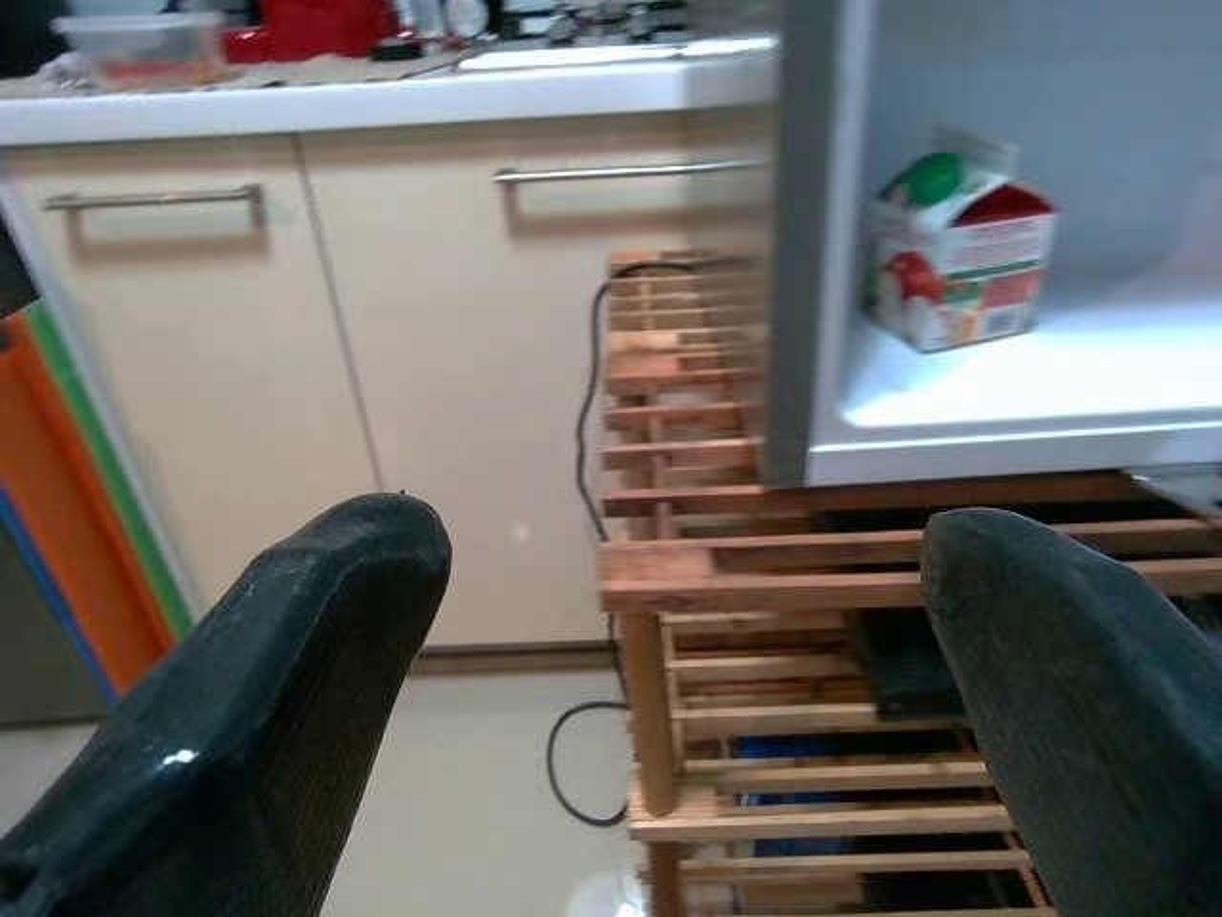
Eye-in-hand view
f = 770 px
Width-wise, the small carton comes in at 0.091 m.
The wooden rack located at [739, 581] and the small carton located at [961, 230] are 0.217 m apart.
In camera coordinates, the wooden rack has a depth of 0.345 m.
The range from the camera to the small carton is 0.396 m.
